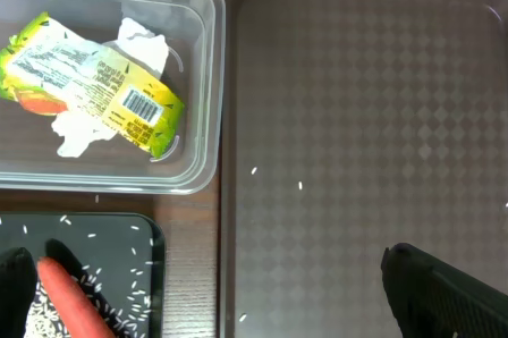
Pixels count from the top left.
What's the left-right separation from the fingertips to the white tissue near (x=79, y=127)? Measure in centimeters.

10.2 centimeters left

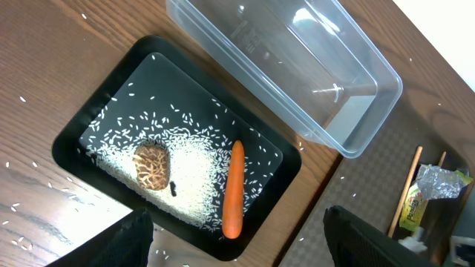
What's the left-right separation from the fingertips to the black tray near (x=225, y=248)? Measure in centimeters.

2.0 centimeters left

